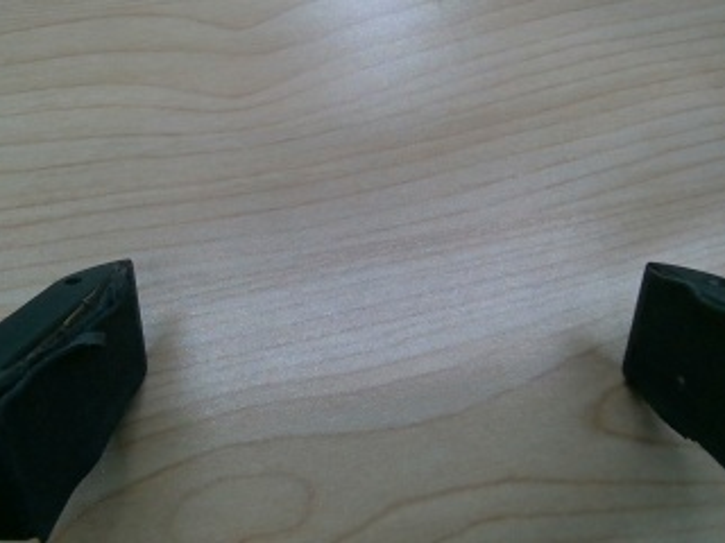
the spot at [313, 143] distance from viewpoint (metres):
0.119
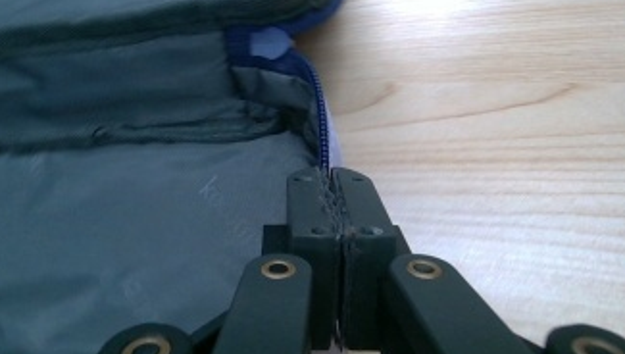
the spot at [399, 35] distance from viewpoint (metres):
0.180
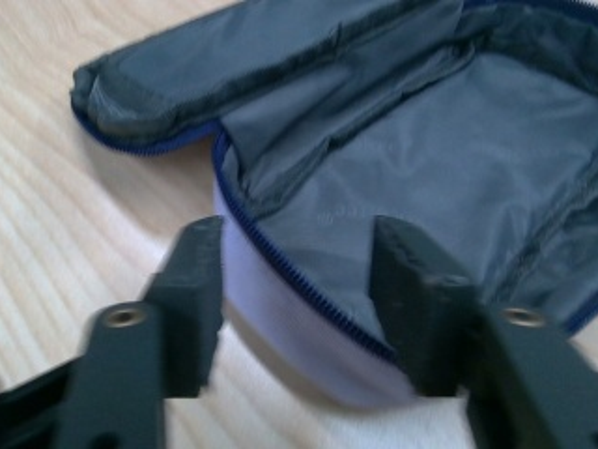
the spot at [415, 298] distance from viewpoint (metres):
0.078
